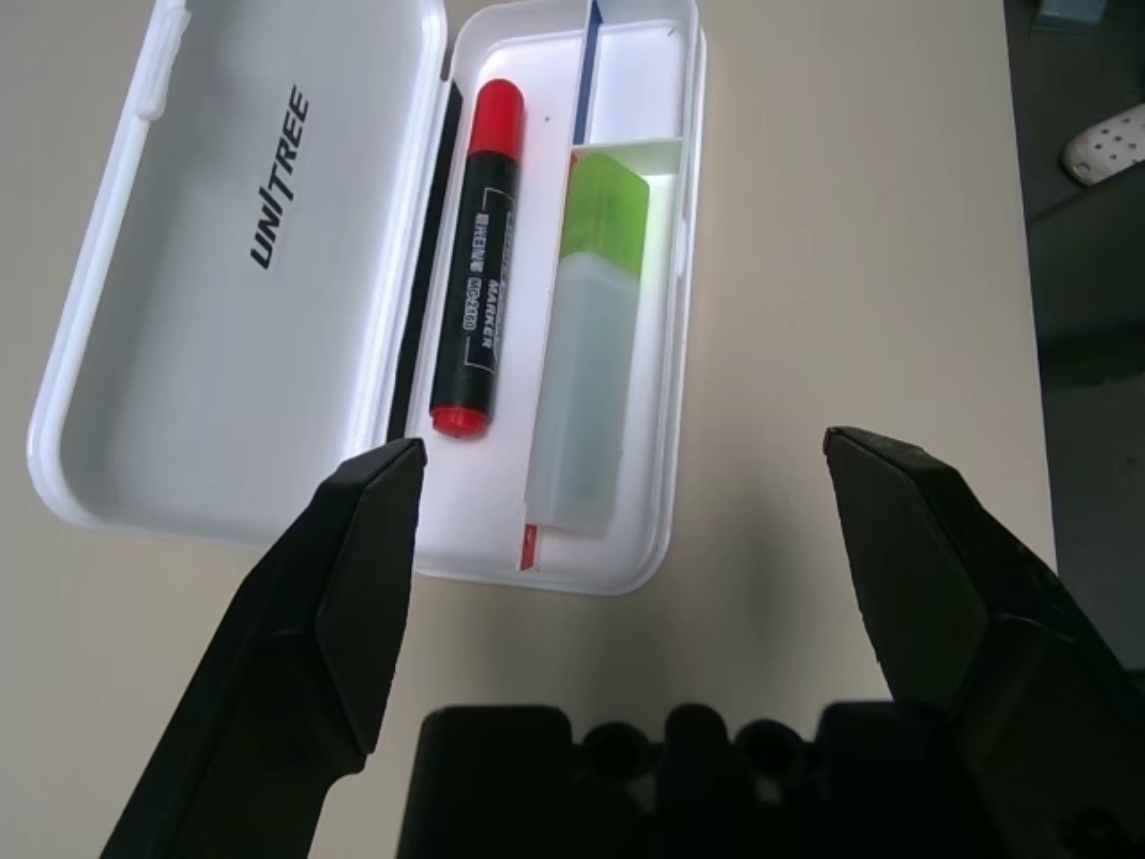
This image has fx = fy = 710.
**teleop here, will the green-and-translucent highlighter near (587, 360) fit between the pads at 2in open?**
Yes

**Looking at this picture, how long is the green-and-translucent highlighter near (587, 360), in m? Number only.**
0.116

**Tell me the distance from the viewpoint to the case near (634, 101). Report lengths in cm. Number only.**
23.7

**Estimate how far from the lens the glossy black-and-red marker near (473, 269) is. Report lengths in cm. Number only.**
21.8

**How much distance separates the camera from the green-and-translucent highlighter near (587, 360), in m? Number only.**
0.199

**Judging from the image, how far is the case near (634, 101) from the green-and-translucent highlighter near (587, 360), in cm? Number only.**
10.0

